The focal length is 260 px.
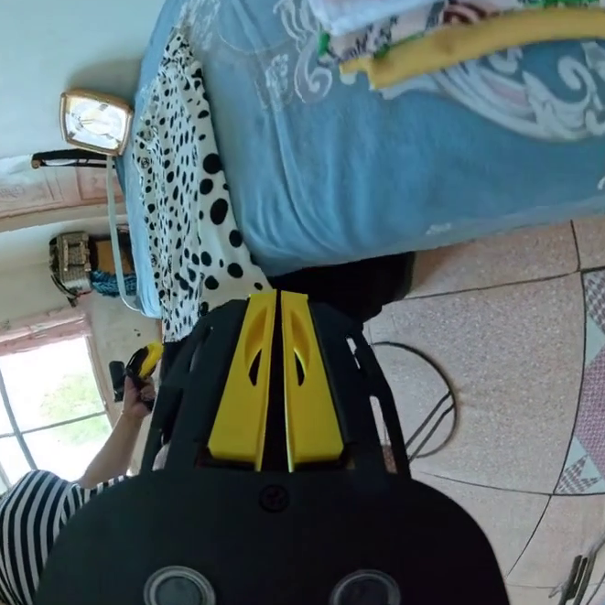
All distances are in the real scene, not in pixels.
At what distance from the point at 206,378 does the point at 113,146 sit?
5.191 ft

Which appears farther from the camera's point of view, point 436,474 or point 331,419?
point 436,474

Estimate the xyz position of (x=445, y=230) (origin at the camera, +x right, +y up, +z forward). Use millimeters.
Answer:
(113, 55, 180)

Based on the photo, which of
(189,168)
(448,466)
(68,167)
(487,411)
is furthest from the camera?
(68,167)

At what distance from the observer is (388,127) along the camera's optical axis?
141 millimetres

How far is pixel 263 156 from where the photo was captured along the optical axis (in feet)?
0.784

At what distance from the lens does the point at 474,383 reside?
627mm

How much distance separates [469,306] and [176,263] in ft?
2.410

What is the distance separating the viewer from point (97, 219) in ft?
6.227

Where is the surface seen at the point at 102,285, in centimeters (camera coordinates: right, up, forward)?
(-225.6, 19.6, 234.1)

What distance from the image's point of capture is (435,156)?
5.18 inches

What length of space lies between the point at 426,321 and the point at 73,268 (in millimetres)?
2874

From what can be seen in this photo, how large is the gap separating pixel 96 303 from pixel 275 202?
11.792ft

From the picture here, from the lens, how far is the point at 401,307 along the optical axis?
779mm

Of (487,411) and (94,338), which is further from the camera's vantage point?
(94,338)

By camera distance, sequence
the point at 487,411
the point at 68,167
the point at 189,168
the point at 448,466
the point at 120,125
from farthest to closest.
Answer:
the point at 68,167 > the point at 120,125 > the point at 448,466 > the point at 487,411 > the point at 189,168

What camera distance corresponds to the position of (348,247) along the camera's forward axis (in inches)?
9.20

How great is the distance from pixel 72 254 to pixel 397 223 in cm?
290.3

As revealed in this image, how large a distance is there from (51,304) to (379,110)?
3.880 m

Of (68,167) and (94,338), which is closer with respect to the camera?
(68,167)

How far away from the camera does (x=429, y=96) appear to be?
114 millimetres

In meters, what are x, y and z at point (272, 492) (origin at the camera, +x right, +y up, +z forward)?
(-0.006, -0.041, 0.046)

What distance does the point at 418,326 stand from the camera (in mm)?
742
